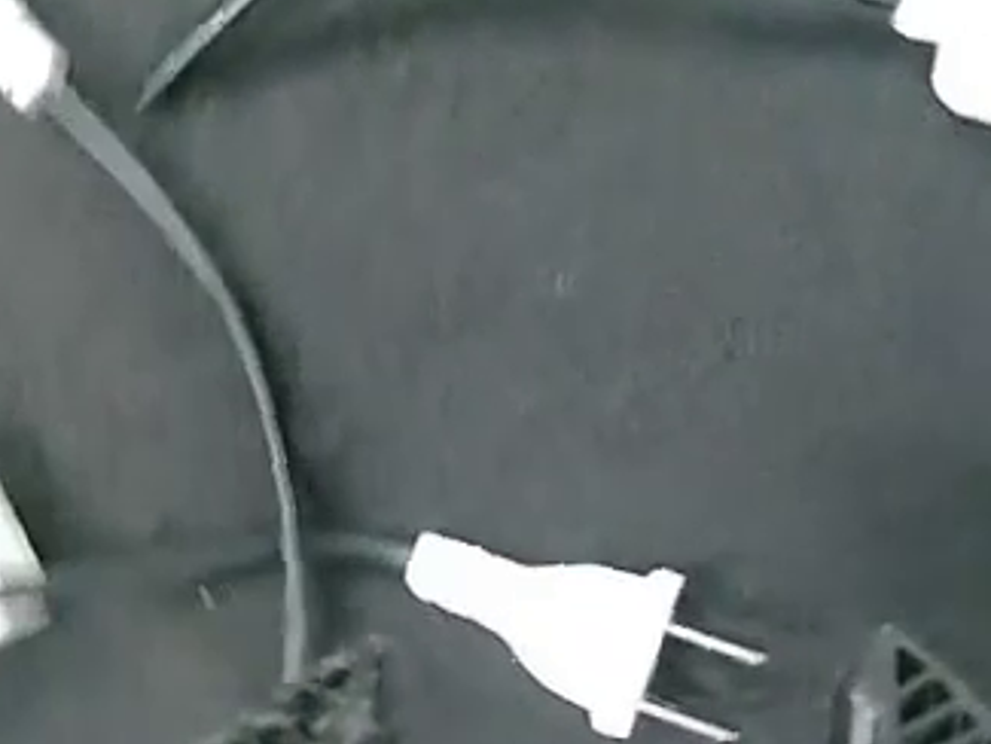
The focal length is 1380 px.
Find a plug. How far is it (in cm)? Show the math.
Pixel: (586, 626)
Edges: (571, 701), (593, 566)
Span in pixels = sqrt((593 - 571)^2 + (701 - 566)^2) = 137 px
Physical span: about 2.1 cm
Distance from the camera = focal length * physical span / span in pixels = 1380 * 2.1 / 137 = 21.2 cm
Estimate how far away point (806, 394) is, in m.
0.21
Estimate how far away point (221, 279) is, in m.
0.21
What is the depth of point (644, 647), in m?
0.20
